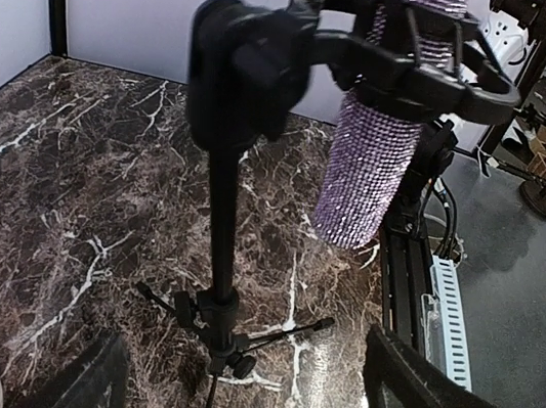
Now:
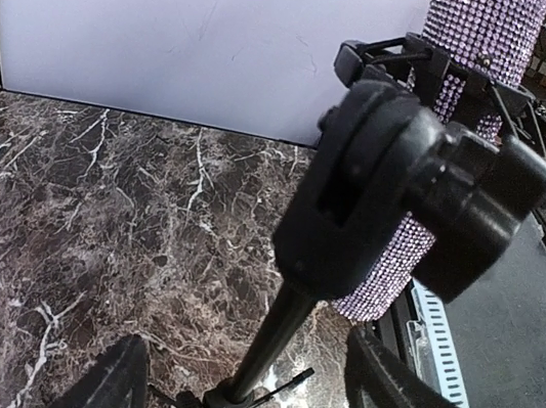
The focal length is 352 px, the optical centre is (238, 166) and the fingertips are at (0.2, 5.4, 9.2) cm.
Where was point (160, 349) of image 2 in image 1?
[194, 285]
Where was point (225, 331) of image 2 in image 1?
[255, 277]
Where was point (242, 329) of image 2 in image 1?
[269, 277]
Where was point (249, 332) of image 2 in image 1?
[276, 281]
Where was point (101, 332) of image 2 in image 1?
[144, 265]
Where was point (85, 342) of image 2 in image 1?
[128, 272]
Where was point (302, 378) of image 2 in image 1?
[318, 328]
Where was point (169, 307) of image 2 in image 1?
[207, 250]
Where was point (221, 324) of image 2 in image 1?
[252, 271]
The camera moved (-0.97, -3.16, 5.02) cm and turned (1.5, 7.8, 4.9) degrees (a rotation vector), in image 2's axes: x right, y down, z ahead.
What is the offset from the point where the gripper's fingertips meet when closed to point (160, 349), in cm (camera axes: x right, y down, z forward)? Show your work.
Match in image 1: (194, 285)
Lens distortion: too large to triangulate
Depth by eye ≈ 29.7 cm
Right of the camera ≈ -7.4 cm
Down from the camera ≈ 17.4 cm
Offset = (right, down, depth) - fingertips = (-7.4, 17.4, 29.7) - (0.2, 5.4, 9.2) = (-7.6, 12.0, 20.5) cm
Is that point where the fingertips would close? no
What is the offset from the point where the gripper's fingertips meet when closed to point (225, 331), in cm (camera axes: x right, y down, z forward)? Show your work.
Match in image 1: (255, 277)
Lens distortion: too large to triangulate
Depth by eye ≈ 32.6 cm
Right of the camera ≈ -1.3 cm
Down from the camera ≈ 16.6 cm
Offset = (right, down, depth) - fingertips = (-1.3, 16.6, 32.6) - (0.2, 5.4, 9.2) = (-1.5, 11.2, 23.4) cm
Is that point where the fingertips would close? no
